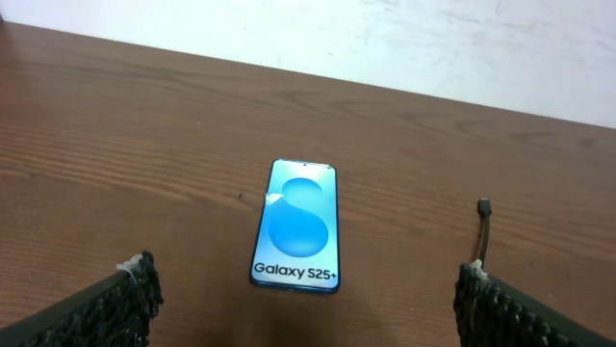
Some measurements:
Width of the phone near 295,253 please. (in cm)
Approximately 7 cm.
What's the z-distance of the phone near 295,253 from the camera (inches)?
About 11 in from the camera.
